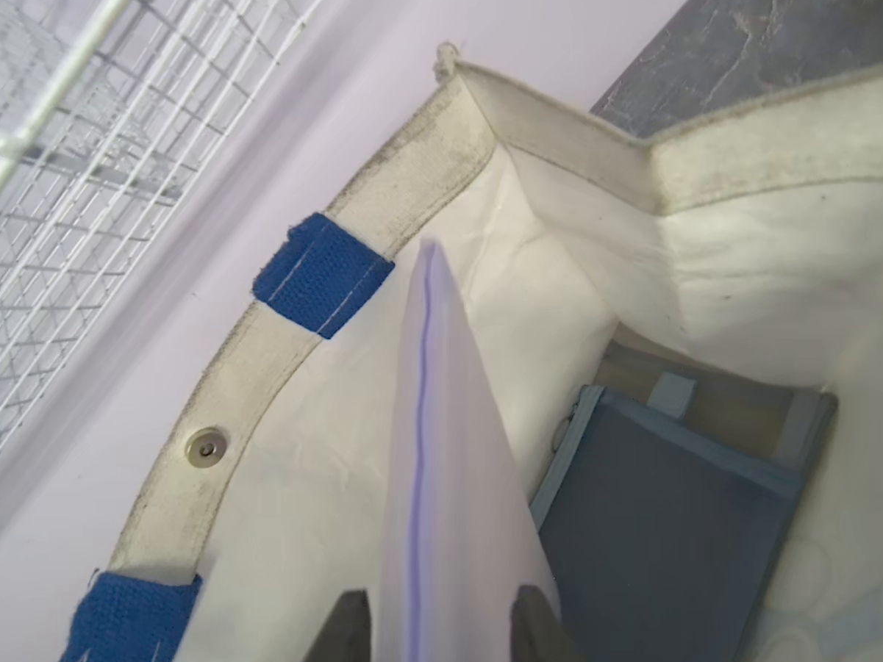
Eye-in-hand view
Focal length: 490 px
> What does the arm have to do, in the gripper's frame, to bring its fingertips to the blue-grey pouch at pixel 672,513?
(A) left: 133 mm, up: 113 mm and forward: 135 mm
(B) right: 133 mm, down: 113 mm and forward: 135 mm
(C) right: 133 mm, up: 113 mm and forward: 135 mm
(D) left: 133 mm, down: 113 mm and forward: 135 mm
B
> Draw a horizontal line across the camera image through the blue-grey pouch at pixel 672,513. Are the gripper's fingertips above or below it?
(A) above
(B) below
B
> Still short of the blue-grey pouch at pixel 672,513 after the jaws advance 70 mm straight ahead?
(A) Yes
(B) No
A
